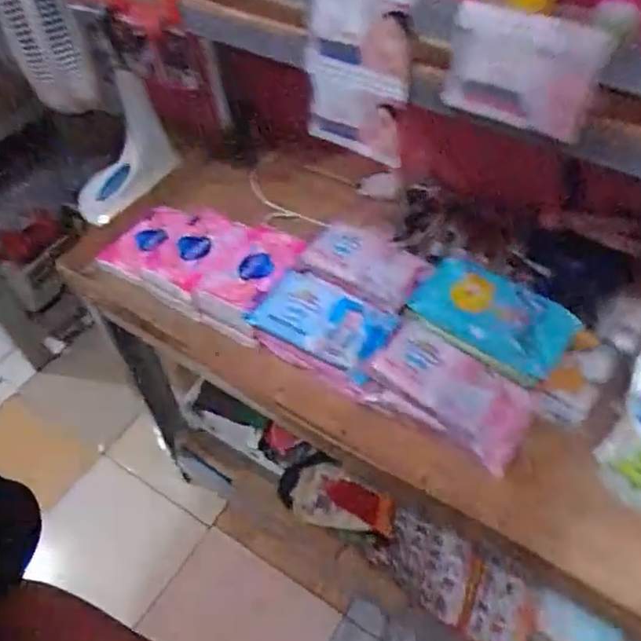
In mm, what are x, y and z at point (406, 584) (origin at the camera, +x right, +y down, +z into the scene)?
(156, 480, 1065)

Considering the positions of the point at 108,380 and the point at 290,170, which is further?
the point at 108,380

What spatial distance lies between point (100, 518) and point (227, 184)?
96.3cm

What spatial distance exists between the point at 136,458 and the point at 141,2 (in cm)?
119.9

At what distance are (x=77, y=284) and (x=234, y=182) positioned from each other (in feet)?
1.33

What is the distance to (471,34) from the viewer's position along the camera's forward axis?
0.49 meters

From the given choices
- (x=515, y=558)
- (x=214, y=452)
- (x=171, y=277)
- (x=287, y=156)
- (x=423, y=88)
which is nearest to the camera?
(x=423, y=88)

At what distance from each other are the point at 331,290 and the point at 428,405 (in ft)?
0.69

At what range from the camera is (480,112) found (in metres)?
0.51

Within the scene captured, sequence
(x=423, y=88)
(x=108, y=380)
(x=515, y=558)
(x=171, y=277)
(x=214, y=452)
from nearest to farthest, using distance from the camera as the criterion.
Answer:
(x=423, y=88) → (x=515, y=558) → (x=171, y=277) → (x=214, y=452) → (x=108, y=380)

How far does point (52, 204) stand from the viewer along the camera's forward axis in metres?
1.60

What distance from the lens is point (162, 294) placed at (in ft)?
2.96

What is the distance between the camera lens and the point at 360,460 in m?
0.76

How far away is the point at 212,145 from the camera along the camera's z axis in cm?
118.4

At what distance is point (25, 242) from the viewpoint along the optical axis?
162.0 centimetres

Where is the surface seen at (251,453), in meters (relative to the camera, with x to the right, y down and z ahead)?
(-0.151, 0.293, 1.292)

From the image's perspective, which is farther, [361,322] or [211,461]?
[211,461]

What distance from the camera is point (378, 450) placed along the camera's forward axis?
2.509 feet

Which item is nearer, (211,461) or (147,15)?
(147,15)

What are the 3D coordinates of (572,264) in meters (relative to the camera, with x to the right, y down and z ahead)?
(0.387, -0.086, 0.901)

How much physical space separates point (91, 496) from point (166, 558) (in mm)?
292

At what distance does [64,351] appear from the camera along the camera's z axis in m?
1.82

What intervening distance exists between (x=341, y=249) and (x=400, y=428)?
0.27 meters
